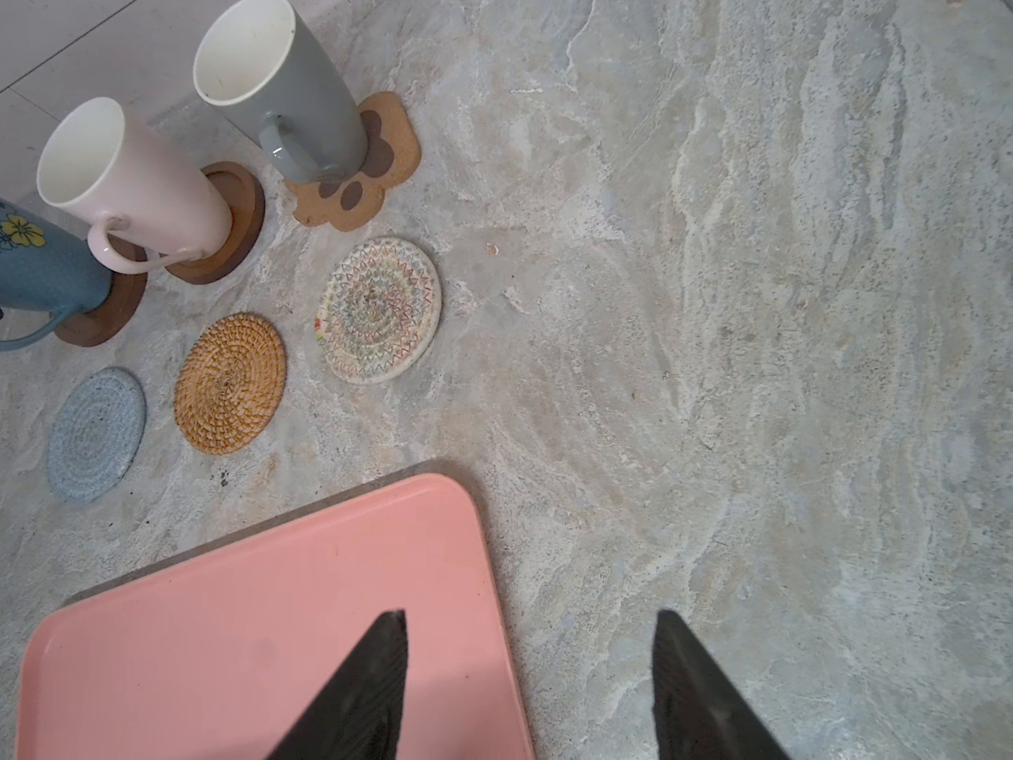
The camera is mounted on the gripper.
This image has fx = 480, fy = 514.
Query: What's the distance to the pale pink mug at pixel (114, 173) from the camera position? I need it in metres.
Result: Approximately 0.320 metres.
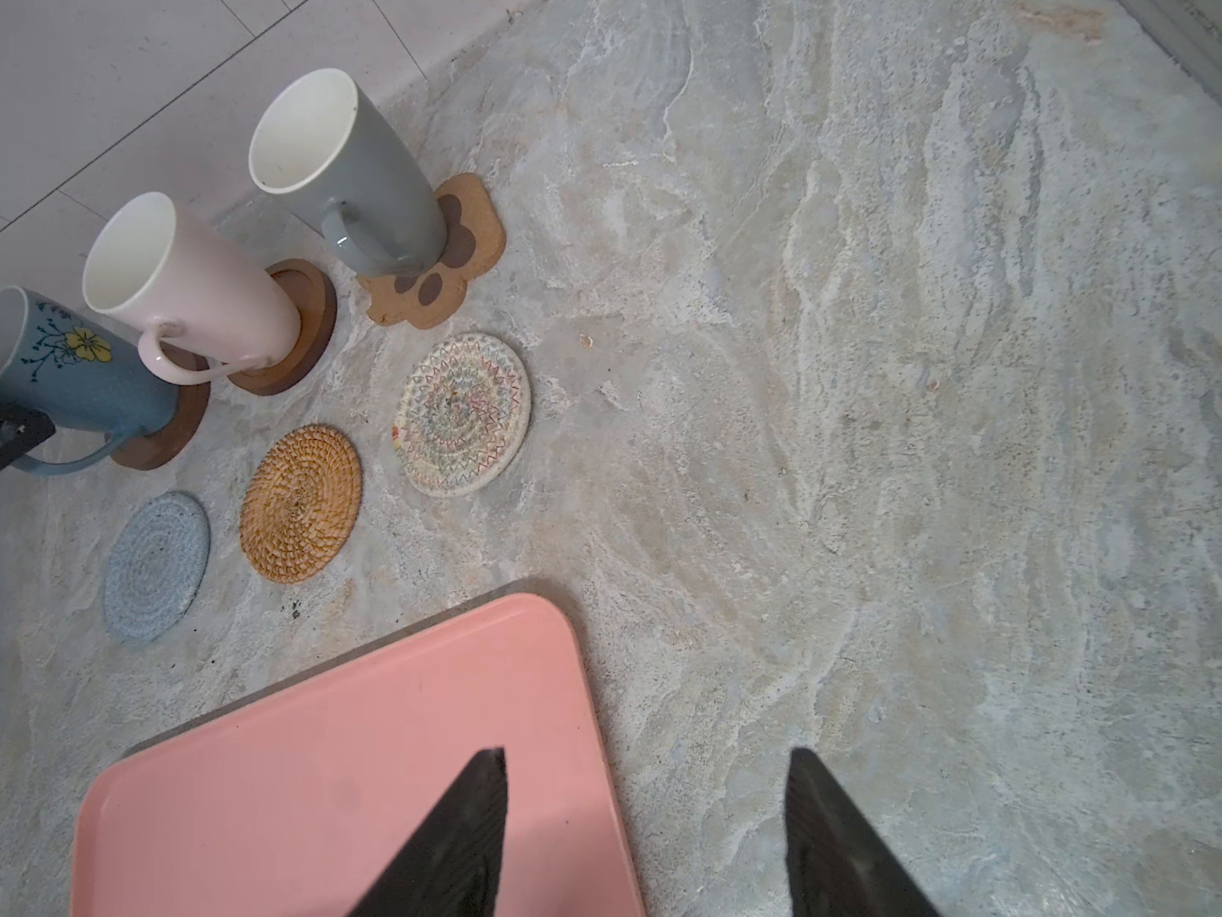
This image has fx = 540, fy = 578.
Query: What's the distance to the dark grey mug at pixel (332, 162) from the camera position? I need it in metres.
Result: Approximately 0.301 metres.
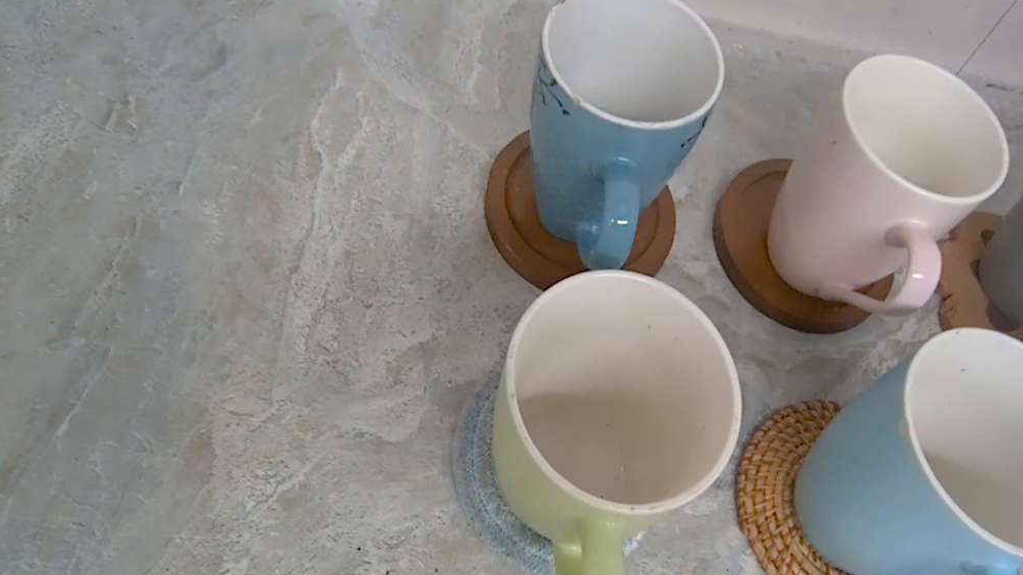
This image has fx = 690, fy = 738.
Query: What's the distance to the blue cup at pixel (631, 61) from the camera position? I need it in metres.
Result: Approximately 0.341 metres.
